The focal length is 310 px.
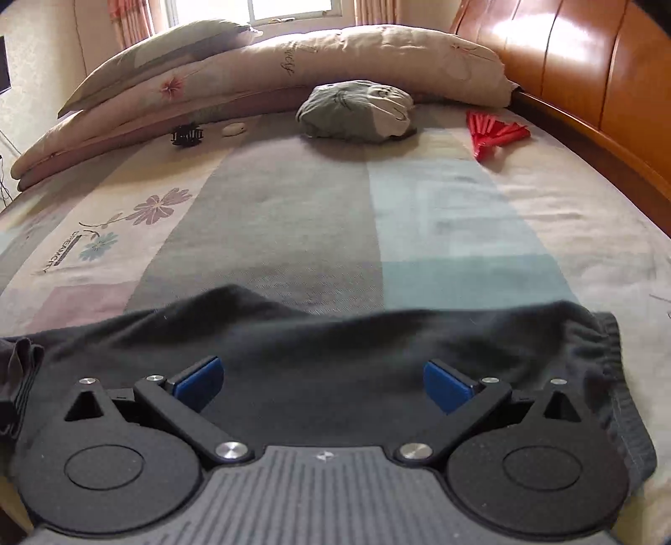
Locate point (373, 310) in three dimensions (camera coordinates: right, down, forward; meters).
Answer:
(0.035, 0.016, 0.228)

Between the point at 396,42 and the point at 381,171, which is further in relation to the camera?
the point at 396,42

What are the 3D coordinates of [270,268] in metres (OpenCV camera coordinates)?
(-0.049, -0.018, 0.274)

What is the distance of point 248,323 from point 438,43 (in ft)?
2.755

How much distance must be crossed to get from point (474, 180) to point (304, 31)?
2265 mm

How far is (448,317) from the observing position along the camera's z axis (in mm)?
196

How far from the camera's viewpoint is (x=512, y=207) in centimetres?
31.4

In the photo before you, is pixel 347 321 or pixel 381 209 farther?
pixel 381 209

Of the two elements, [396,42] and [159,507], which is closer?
[159,507]

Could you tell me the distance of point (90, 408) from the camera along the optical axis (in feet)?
0.215

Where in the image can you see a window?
(293,8)

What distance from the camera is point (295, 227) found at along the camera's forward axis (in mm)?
316

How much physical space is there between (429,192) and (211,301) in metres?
0.274

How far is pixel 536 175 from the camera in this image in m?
0.374

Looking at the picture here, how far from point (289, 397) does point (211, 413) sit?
5.0cm

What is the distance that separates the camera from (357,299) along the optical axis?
237 millimetres

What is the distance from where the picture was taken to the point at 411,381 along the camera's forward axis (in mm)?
176

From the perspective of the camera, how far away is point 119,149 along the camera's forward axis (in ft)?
2.516
